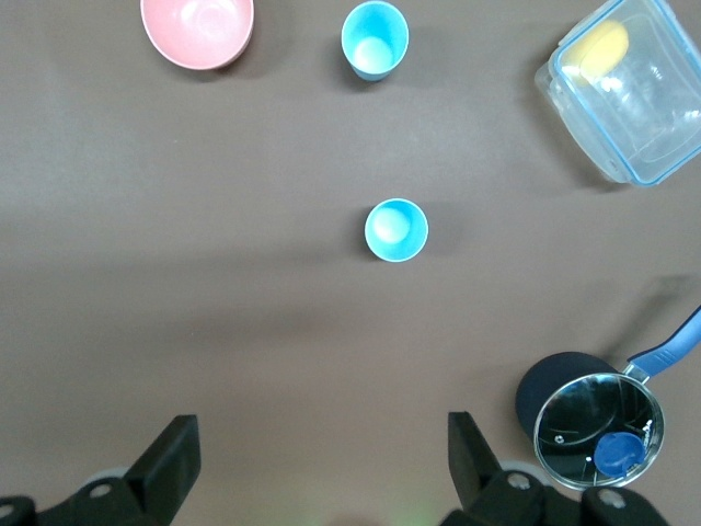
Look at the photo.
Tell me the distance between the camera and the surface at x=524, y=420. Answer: 605 millimeters
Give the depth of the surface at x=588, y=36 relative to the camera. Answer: 480 millimeters
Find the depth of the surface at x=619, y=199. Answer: 574 millimeters
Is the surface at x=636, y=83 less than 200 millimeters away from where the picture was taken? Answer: no
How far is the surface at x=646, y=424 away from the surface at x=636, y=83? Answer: 441 millimeters
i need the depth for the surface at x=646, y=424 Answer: 569 millimeters
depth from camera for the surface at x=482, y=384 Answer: 634 millimeters
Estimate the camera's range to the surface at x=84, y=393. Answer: 651 millimeters
